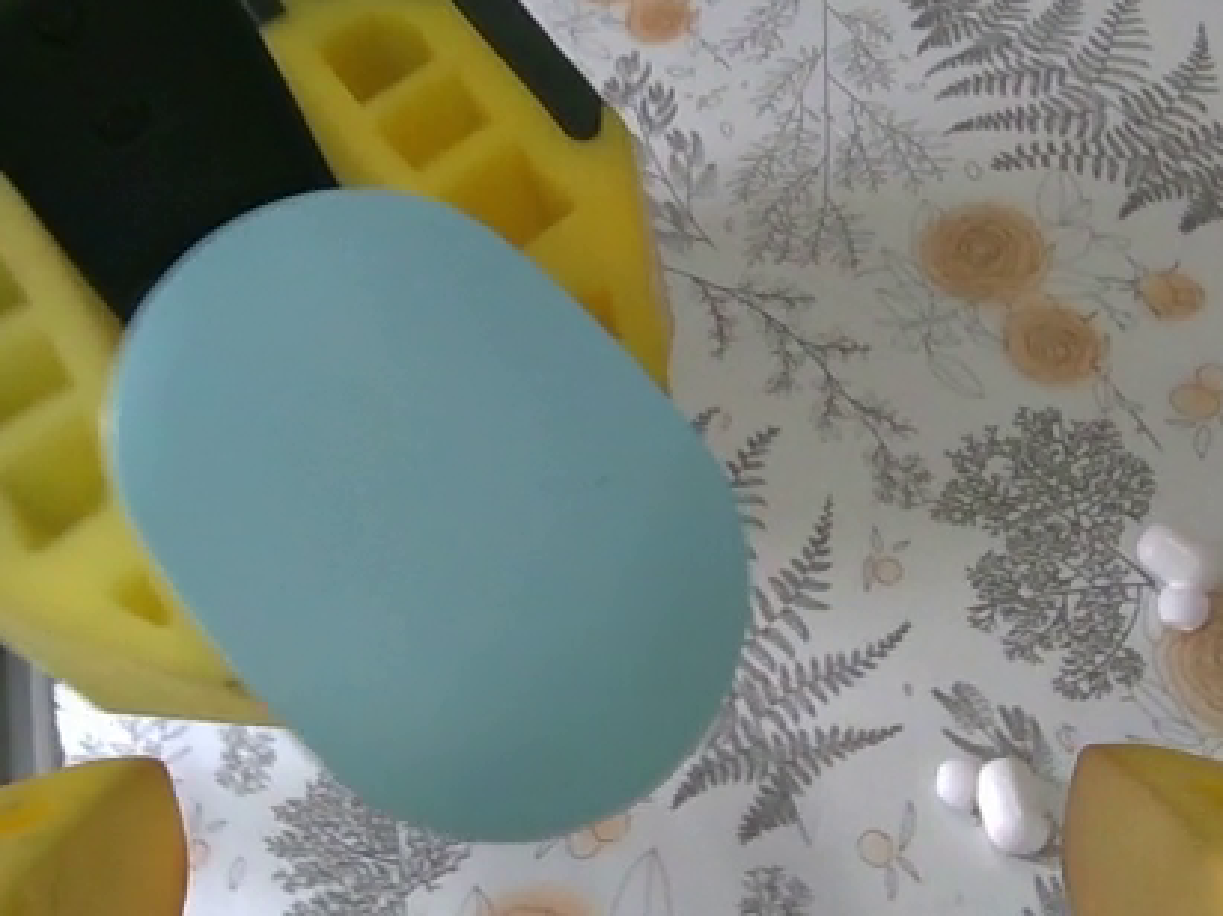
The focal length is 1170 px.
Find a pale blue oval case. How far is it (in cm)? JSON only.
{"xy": [444, 530], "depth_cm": 8.9}
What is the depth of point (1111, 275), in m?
0.360
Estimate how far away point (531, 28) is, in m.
0.128
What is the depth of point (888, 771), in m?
0.290
